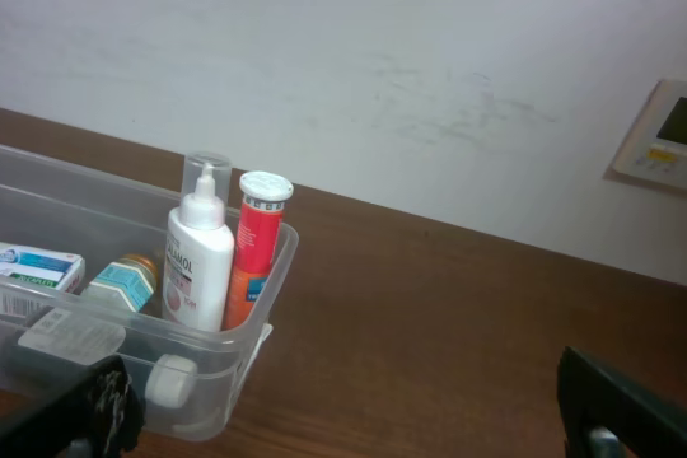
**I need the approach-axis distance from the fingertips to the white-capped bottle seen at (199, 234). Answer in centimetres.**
The forward distance from the fingertips along the gripper's pointing direction to the white-capped bottle seen at (199, 234) is 17.0 cm.

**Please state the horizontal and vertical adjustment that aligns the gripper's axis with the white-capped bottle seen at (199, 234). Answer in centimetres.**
To center the white-capped bottle seen at (199, 234) on the tool axis, the gripper moves 8.4 cm to the left and 4.4 cm down.

